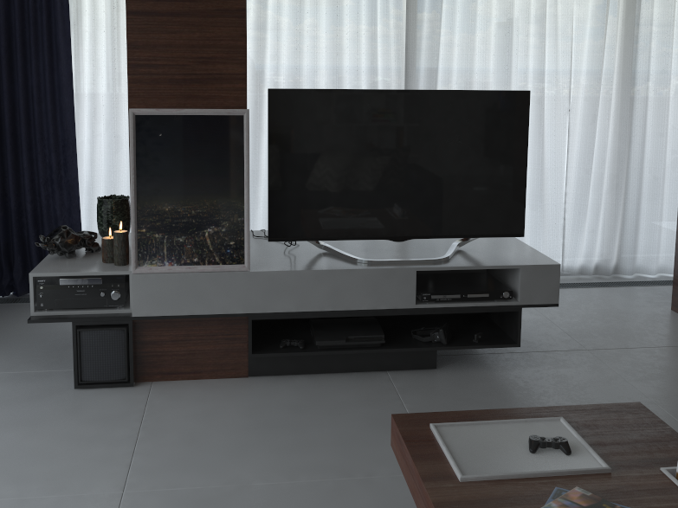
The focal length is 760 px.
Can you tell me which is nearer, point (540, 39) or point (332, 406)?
point (332, 406)

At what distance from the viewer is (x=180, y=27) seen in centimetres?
312

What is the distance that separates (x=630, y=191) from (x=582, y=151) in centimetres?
45

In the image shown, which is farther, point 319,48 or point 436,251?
point 319,48

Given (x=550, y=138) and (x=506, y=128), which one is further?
(x=550, y=138)

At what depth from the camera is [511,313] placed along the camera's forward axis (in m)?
3.66

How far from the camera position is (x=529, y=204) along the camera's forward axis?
16.7 feet

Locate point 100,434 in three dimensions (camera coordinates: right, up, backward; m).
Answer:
(-0.90, -0.67, -2.98)

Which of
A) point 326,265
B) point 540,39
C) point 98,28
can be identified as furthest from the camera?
point 540,39

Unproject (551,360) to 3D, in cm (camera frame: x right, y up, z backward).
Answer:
(102, -51, -376)

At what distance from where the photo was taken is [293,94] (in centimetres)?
339

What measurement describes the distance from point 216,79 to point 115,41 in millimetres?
1609

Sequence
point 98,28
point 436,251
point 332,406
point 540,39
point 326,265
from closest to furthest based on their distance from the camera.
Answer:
point 332,406, point 326,265, point 436,251, point 98,28, point 540,39

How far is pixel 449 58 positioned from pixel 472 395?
2313mm

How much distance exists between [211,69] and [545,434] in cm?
194

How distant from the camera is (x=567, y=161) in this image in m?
5.03

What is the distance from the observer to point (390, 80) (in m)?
4.77

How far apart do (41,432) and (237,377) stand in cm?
86

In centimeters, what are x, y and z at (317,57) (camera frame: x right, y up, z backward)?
(-14, 123, -468)

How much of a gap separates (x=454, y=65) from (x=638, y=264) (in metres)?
1.90

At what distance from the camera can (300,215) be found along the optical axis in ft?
11.6

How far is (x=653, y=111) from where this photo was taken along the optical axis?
507 cm

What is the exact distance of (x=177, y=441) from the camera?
9.60ft
